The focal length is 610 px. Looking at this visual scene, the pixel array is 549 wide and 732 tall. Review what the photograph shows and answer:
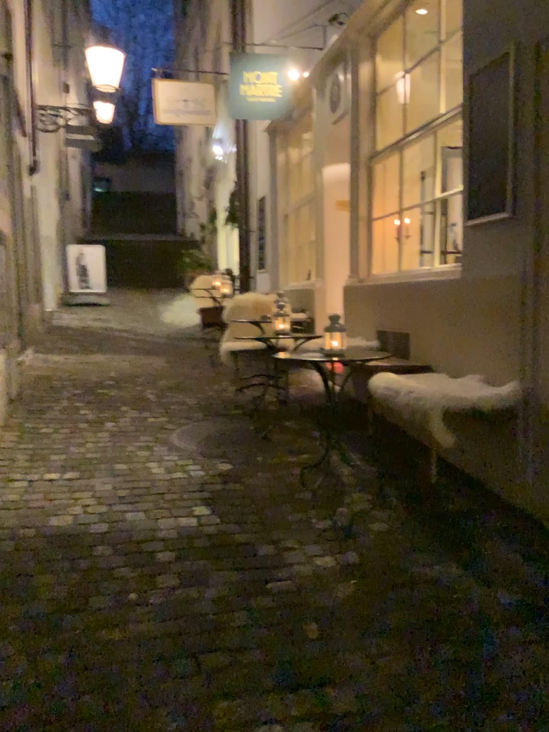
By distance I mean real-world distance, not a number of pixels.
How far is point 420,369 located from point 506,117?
1.61 meters

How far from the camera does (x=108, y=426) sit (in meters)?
4.24

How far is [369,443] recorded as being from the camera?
154 inches

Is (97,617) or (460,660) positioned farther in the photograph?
(97,617)

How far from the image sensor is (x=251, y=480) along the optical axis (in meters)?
3.42

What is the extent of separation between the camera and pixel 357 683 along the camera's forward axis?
1856mm

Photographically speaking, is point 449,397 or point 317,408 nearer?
point 449,397

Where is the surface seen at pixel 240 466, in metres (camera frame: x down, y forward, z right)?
(0.64, 3.63, -0.20)

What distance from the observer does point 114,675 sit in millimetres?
1827

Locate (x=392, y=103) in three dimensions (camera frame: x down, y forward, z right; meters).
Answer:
(-1.95, 4.65, 0.90)

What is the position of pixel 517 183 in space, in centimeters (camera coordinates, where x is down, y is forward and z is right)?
(-82, 287, 115)

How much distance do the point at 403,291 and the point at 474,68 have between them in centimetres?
145

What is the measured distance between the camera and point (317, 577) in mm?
2436

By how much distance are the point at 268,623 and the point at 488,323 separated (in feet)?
6.17

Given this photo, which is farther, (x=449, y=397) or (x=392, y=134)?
(x=392, y=134)

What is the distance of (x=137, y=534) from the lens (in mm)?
2697

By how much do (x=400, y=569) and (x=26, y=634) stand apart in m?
1.41

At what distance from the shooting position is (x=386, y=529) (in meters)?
2.81

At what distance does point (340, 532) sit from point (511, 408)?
1002 mm

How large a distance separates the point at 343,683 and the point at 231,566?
0.76m

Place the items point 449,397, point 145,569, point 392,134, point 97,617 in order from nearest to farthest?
point 97,617, point 145,569, point 449,397, point 392,134

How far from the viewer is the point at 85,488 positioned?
317cm

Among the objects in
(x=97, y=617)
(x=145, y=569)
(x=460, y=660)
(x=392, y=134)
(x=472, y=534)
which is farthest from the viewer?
(x=392, y=134)
